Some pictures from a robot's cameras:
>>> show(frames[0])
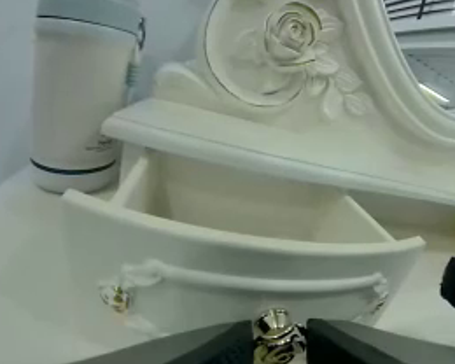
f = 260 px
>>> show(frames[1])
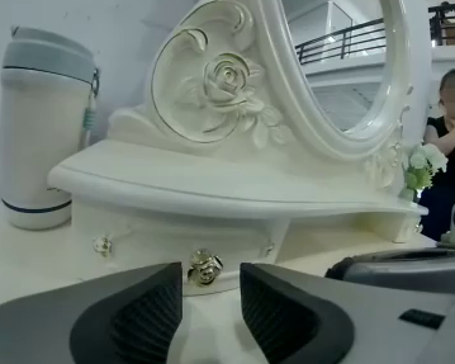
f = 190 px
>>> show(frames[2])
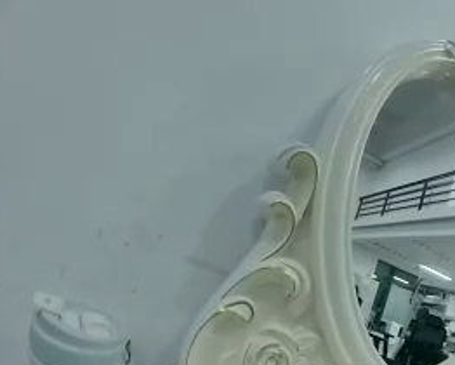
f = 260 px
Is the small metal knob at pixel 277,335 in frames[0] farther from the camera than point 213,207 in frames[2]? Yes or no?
No.
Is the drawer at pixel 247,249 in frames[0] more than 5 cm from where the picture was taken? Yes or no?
Yes.
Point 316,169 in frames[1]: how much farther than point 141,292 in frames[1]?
26.4 cm.
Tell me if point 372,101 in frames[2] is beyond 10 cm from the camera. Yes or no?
Yes.
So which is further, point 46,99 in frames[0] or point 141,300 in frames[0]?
Point 46,99 in frames[0].
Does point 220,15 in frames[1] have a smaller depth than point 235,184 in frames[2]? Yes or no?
Yes.
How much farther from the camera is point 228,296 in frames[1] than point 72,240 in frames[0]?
3.7 cm.
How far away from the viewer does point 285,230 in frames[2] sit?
27.5 cm.
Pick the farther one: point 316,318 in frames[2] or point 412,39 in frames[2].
Point 412,39 in frames[2].
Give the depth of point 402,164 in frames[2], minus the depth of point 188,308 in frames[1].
23.7 cm.
